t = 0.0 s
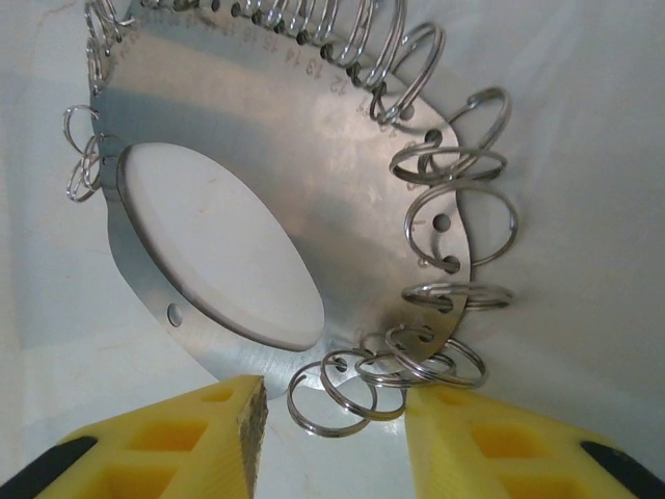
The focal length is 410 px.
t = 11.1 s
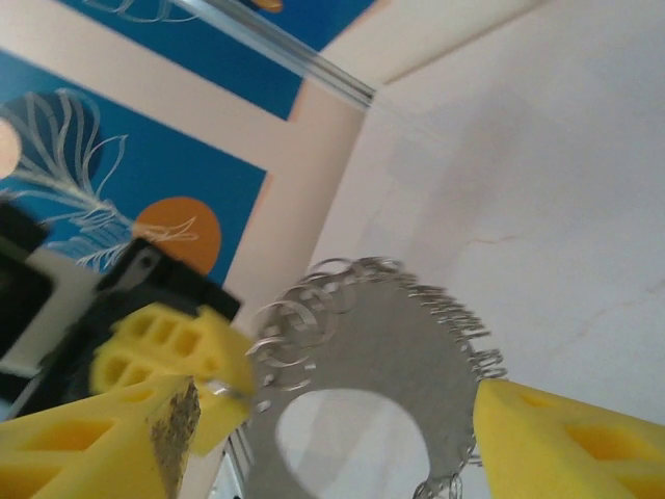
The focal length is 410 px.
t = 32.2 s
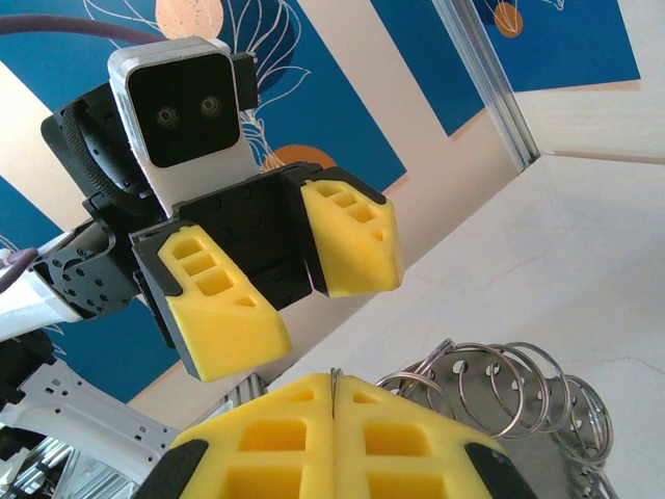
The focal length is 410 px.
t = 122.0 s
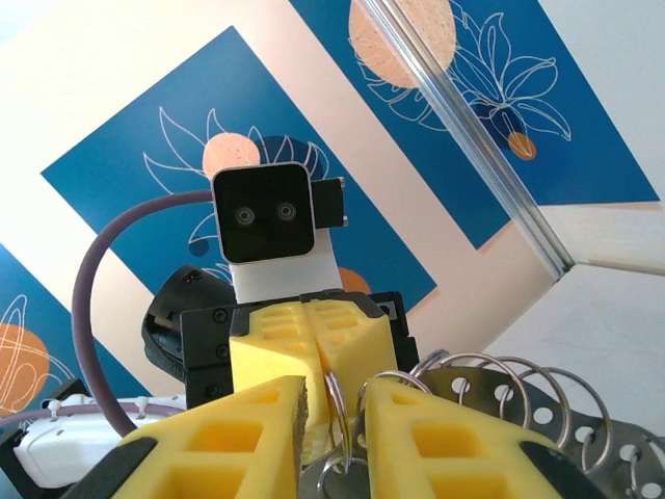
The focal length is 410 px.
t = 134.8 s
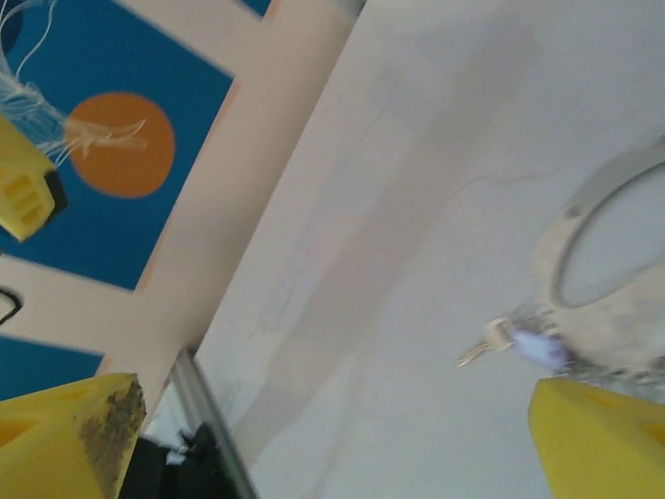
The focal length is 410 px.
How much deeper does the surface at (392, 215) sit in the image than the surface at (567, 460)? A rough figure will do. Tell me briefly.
Around 15 in deeper.

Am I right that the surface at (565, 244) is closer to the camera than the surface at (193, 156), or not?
yes

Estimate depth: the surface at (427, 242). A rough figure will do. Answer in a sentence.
I'd say 16 in.

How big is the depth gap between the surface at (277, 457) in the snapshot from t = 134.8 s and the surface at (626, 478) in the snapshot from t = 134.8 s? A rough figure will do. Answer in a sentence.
The surface at (277, 457) in the snapshot from t = 134.8 s is 15 in farther back.

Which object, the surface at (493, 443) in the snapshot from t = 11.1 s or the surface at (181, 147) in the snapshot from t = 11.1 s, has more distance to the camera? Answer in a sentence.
The surface at (181, 147) in the snapshot from t = 11.1 s is further.

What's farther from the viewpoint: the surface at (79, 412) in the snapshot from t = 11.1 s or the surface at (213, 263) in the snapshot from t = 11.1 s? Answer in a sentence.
The surface at (213, 263) in the snapshot from t = 11.1 s is further.

